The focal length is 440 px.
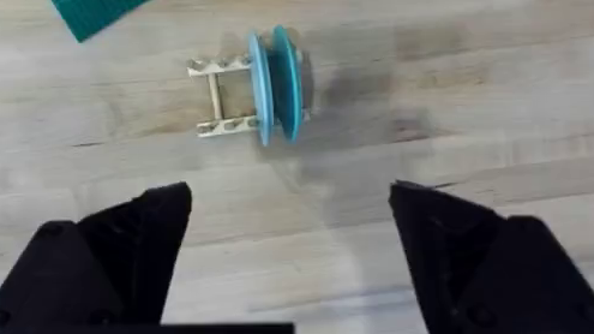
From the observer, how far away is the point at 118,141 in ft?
1.62

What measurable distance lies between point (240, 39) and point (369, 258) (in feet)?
0.97

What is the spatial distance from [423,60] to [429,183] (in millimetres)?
141

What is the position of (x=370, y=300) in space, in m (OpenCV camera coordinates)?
(0.088, 0.161, 0.532)

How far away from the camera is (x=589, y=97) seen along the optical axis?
0.51 meters

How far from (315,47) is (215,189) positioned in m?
0.20

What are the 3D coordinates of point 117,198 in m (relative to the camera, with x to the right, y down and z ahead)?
(-0.209, 0.037, 0.504)

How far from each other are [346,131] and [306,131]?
4.6 centimetres

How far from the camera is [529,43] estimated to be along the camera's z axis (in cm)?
50.3

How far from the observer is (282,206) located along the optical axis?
513 mm

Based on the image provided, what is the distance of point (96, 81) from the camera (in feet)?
1.59

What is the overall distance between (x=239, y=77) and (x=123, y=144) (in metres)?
0.15

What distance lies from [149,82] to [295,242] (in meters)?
0.25

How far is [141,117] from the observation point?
493mm

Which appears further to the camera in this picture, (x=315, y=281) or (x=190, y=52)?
(x=315, y=281)

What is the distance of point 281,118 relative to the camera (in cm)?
43.1

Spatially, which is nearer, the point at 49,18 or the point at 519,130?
the point at 49,18

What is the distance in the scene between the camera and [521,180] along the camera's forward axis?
52.2 centimetres

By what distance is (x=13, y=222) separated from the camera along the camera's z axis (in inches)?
19.74

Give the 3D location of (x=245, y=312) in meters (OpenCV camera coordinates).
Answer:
(-0.062, 0.175, 0.527)
